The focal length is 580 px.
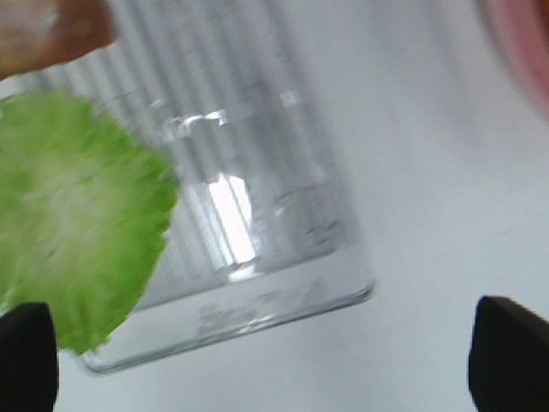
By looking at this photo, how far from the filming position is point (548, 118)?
27.9cm

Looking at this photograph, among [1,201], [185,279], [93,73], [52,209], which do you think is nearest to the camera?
[1,201]

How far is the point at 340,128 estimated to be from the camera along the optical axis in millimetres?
279

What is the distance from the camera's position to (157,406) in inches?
12.22

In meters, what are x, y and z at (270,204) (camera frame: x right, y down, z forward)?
(-0.002, -0.001, 0.287)

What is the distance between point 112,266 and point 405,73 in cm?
16.6

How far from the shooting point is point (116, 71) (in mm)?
272

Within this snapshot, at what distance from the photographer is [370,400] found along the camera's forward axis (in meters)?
0.310

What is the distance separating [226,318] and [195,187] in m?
0.070

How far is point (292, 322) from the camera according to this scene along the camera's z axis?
0.301m

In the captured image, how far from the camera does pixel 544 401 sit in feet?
0.317

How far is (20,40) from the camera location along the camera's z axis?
261 mm

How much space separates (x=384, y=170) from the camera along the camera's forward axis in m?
0.284

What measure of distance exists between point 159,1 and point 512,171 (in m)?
0.186

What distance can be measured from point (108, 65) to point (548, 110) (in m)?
0.203

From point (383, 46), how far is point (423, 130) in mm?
44

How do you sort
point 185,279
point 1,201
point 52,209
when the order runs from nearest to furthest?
point 1,201 < point 52,209 < point 185,279

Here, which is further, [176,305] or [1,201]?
[176,305]

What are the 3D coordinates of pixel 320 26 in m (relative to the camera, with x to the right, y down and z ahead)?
(0.021, -0.083, 0.269)

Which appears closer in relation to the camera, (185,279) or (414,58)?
(414,58)

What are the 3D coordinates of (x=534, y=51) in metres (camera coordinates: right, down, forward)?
(0.113, -0.067, 0.255)

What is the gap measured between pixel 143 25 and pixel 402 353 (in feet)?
0.679
